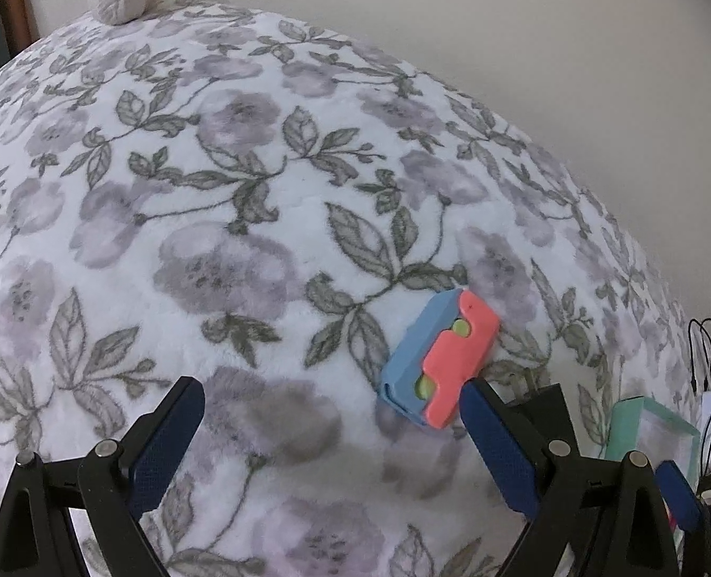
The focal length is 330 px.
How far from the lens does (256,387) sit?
0.140m

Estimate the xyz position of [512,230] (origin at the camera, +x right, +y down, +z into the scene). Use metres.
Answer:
(0.118, -0.043, 0.222)

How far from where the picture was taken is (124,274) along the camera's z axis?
0.141 m

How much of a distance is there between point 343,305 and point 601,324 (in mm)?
224

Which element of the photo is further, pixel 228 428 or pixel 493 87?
pixel 493 87

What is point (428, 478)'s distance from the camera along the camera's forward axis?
14.3 cm

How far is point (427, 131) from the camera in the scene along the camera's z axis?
0.242 meters

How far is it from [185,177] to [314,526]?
206 mm

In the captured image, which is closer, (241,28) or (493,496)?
(493,496)

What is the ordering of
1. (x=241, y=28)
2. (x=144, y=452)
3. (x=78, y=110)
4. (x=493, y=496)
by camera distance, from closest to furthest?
(x=144, y=452), (x=493, y=496), (x=78, y=110), (x=241, y=28)

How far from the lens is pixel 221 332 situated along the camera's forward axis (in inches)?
5.70

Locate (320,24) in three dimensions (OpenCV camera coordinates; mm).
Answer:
(-34, -321, 297)

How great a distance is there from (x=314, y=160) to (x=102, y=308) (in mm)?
156

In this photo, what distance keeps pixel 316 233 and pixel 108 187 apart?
141 millimetres

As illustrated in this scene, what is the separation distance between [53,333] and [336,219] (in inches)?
6.96

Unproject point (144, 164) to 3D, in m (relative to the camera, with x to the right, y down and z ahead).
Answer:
(-0.136, -0.082, 0.168)

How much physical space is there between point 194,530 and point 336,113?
0.281 m

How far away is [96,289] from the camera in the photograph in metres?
0.133

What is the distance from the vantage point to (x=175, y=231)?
0.157 meters

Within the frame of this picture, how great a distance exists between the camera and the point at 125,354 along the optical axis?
12.7cm

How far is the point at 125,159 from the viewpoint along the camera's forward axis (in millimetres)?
165

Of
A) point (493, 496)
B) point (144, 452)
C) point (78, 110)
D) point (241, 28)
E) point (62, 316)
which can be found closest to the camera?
point (144, 452)

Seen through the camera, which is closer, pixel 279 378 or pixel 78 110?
pixel 279 378
